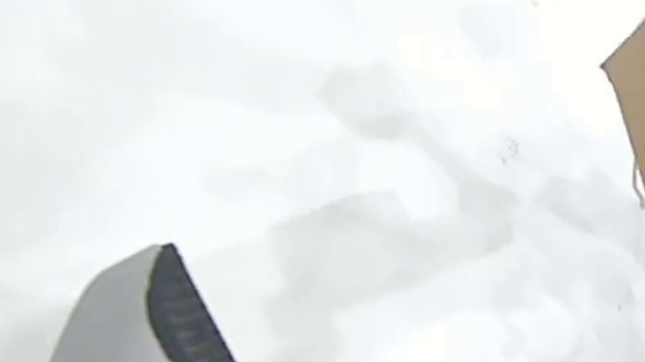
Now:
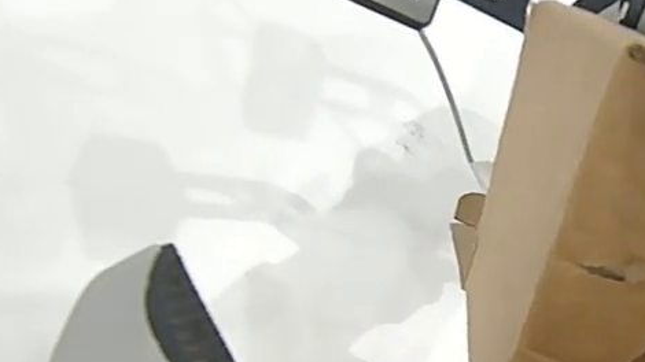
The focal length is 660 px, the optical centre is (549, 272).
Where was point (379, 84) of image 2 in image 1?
[482, 95]
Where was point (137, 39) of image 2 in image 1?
[282, 6]
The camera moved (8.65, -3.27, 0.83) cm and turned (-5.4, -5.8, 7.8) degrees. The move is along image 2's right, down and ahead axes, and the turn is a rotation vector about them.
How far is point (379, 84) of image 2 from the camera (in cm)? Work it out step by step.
In image 1: (482, 95)
Lens distortion: small
Corrected for the turn = (482, 95) rotated by (5.4, 5.8, -7.8) degrees = (520, 35)
Shift in x = 520 - 379 = 141 px
Pixels from centre = 520 - 549 = -29 px
Depth = (focal length · move right - pixels from centre · move ahead) / shift = (660 · 8.65 - (-29) · 0.83) / 141 = (5709 - (-24.07)) / 141 = 5733.07 / 141 = 40.7 cm
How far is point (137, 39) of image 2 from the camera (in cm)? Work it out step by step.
In image 1: (282, 6)
Lens distortion: too large to triangulate
Estimated depth ≈ 32.9 cm
